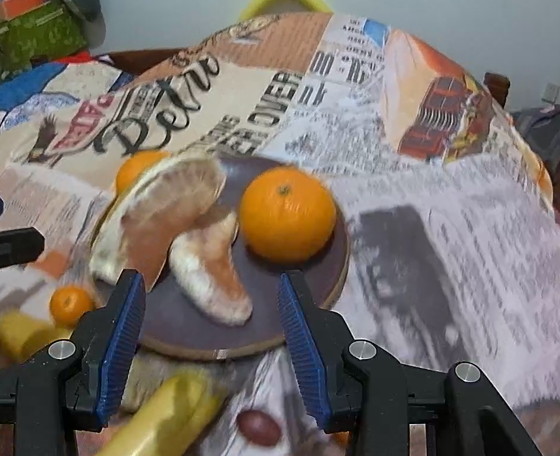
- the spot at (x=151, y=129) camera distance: 421 millimeters.
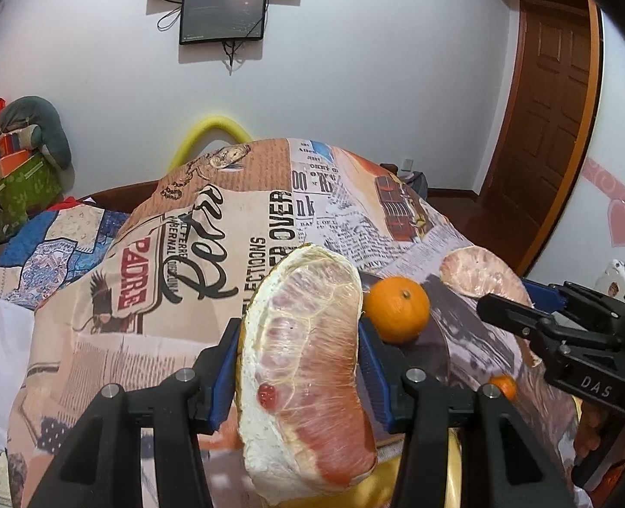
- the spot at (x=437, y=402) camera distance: 63 millimeters.
